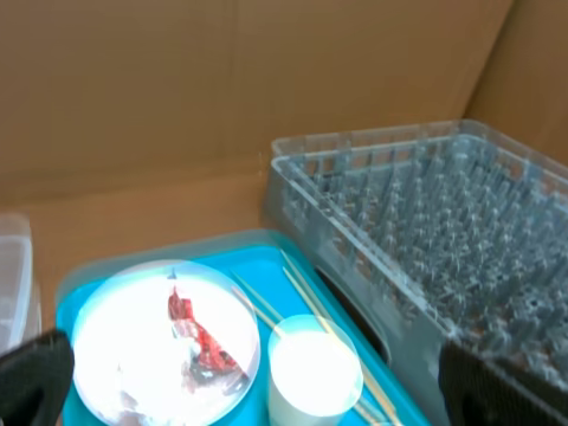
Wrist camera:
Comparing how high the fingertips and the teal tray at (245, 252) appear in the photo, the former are lower.
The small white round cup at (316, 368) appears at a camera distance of 32.2 centimeters.
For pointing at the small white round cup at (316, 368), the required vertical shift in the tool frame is down.
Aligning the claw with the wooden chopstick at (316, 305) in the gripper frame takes 7.4 centimeters right and 24.3 centimeters down.
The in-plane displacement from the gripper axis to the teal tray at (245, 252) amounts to 1.7 centimeters left and 21.2 centimeters down.
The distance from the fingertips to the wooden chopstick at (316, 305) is 40.3 centimeters.
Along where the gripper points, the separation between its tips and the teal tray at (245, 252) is 39.0 centimeters.
